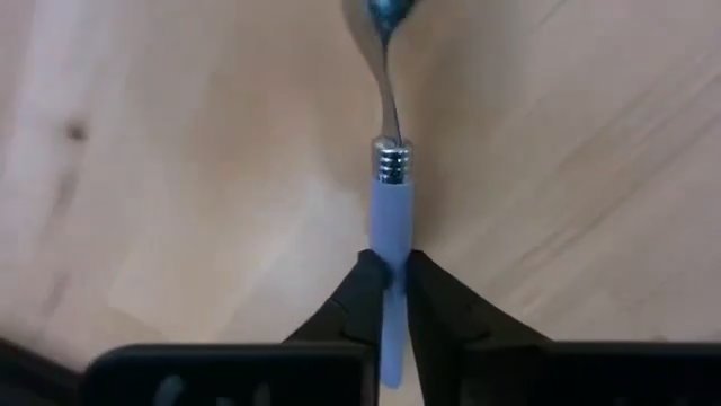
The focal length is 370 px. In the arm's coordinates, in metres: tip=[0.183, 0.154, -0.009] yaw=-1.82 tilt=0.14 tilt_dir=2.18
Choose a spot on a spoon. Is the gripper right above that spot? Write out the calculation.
Spoon: at (391, 196)
Going straight down, the gripper lands at: (396, 263)
Gap right in the picture ≈ -0.002 m
Gap up in the picture ≈ 0.027 m
Picture right, in the arm's axes = (cos(yaw), sin(yaw)) = (cos(-1.82), sin(-1.82)) = (-0.247, -0.969)
Picture up, in the arm's axes = (-sin(yaw), cos(yaw)) = (0.969, -0.247)
Move = gap right · picture right + gap up · picture up = -0.002 · (-0.247, -0.969) + 0.027 · (0.969, -0.247) = (0.027, -0.005) m
Goal = tip + move = (0.183, 0.154) + (0.027, -0.005) = (0.210, 0.149) m
Distance to move = √(0.027² + (-0.005)²) = 0.027 m
Lined up (within 0.02 m)? 0.027 ≥ 0.02, so no
